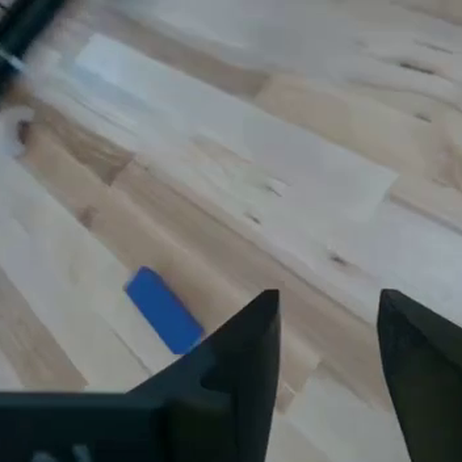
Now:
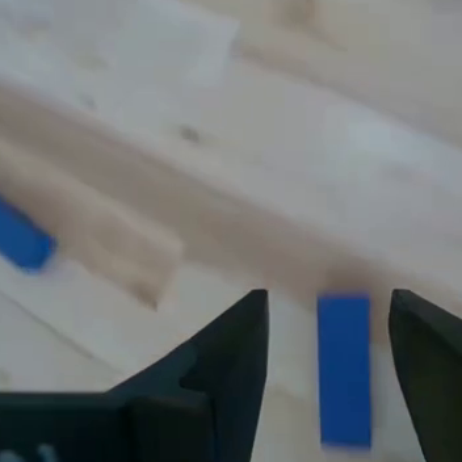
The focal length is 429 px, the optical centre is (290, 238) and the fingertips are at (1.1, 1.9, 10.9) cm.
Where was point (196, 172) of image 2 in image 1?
[338, 293]
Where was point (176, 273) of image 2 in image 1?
[308, 385]
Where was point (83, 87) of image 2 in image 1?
[254, 207]
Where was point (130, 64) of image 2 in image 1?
[296, 194]
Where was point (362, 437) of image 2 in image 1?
out of view
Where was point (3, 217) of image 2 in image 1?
[167, 303]
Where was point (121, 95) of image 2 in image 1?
[284, 217]
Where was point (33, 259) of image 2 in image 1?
[183, 342]
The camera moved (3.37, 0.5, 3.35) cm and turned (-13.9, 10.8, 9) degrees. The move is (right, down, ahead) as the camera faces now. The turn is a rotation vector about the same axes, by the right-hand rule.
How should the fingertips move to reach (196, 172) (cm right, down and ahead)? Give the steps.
In image 1: (338, 293)
Lens distortion: small
Without the rotation = (338, 293) rotated by (13.9, -10.8, -9) degrees = (257, 187)
Parallax in x = 257 - 196 = 61 px
Pixels from centre = 257 - 290 = -33 px
Depth = (focal length * move right - pixels from centre * move ahead) / parallax = (429 * 3.37 - (-33) * 3.35) / 61 = (1445.73 - (-110.55)) / 61 = 1556.28 / 61 = 25.5 cm
Right of the camera = (x - centre x) * depth / focal length = (196 - 290) * 25.5 / 429 = -5.6 cm
Down from the camera = (y - centre y) * depth / focal length = (172 - 238) * 25.5 / 429 = -3.9 cm
Offset = (right, down, depth) - fingertips = (-5.6, -3.9, 25.5) - (1.1, 1.9, 10.9) = (-6.7, -5.8, 14.6) cm
Would the fingertips close on that exact spot? no
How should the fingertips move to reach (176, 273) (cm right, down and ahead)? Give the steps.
In image 1: (308, 385)
Lens distortion: small
Without the rotation = (308, 385) rotated by (13.9, -10.8, -9) degrees = (242, 278)
Parallax in x = 242 - 176 = 66 px
Pixels from centre = 242 - 290 = -48 px
Depth = (focal length * move right - pixels from centre * move ahead) / parallax = (429 * 3.37 - (-48) * 3.35) / 66 = (1445.73 - (-160.8)) / 66 = 1606.53 / 66 = 24.3 cm
Right of the camera = (x - centre x) * depth / focal length = (176 - 290) * 24.3 / 429 = -6.5 cm
Down from the camera = (y - centre y) * depth / focal length = (273 - 238) * 24.3 / 429 = 2.0 cm
Offset = (right, down, depth) - fingertips = (-6.5, 2.0, 24.3) - (1.1, 1.9, 10.9) = (-7.6, 0.1, 13.4) cm
Would the fingertips close on that exact spot? no
